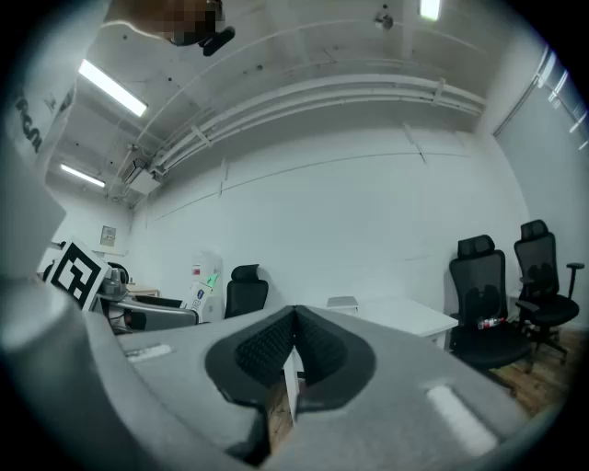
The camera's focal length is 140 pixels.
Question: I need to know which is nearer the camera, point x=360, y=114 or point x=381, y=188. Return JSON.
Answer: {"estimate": "point x=381, y=188"}

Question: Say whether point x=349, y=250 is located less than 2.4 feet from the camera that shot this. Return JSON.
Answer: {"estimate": false}

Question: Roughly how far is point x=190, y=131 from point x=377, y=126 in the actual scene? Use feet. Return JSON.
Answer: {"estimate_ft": 8.0}

